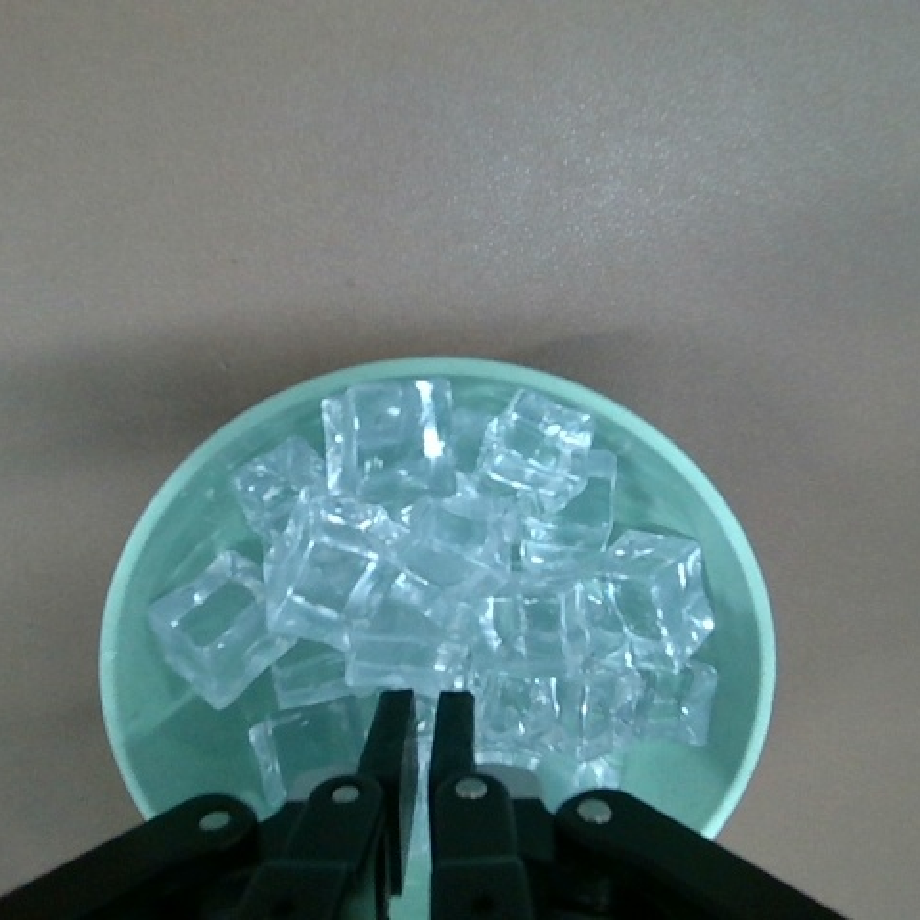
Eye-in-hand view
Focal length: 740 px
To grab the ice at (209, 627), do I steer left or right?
left
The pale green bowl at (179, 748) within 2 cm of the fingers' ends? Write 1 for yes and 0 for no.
0
